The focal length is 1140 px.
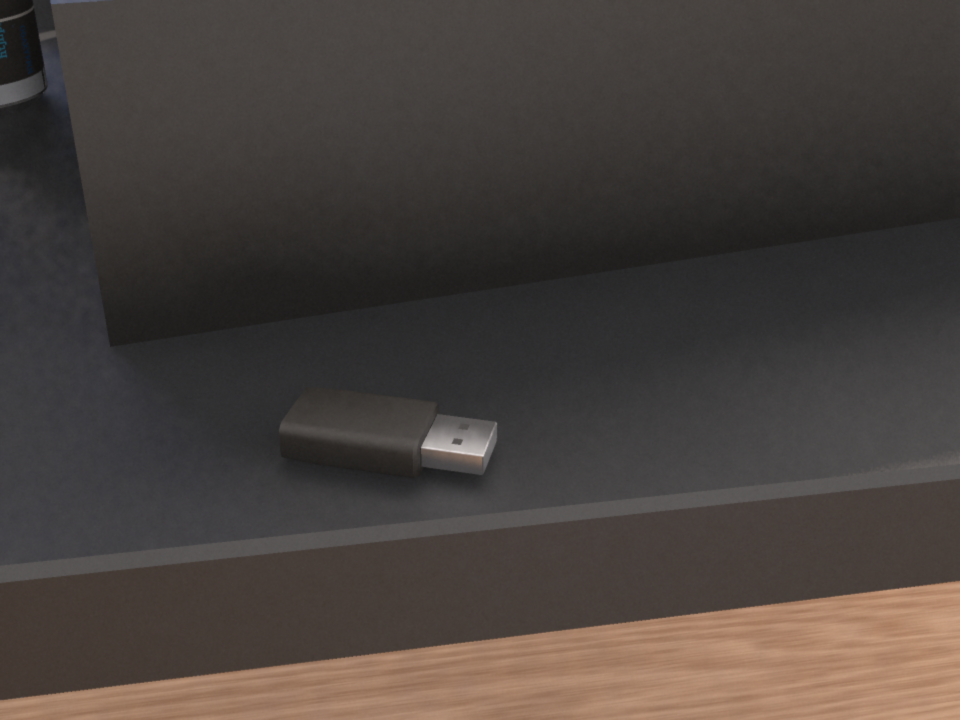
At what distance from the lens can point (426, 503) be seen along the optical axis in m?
0.205

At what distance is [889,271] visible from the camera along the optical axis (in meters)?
0.294

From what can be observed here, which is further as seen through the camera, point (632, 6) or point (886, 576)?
point (632, 6)

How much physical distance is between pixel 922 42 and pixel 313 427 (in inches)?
7.51

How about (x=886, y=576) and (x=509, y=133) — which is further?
(x=509, y=133)

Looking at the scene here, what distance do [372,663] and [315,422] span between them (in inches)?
40.63

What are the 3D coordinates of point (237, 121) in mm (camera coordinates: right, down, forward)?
(-51, -51, 241)

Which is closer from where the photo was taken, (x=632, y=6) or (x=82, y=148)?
(x=82, y=148)

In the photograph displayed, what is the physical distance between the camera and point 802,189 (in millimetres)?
301

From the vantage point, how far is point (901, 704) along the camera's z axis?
115.1 cm

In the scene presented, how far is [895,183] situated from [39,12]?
38.2cm

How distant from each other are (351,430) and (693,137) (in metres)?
0.125

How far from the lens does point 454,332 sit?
0.861 feet

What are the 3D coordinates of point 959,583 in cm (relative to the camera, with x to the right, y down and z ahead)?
(55.4, 25.8, 131.4)

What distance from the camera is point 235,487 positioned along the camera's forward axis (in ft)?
0.686

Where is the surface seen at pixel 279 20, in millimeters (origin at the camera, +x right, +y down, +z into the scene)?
(-41, -70, 234)

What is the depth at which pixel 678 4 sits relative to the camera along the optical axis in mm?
264

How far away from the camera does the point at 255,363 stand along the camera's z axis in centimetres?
24.9

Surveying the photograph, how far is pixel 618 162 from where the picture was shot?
27.8 centimetres

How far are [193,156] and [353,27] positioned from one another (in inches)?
1.71

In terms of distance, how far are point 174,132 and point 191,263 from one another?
3.0 cm
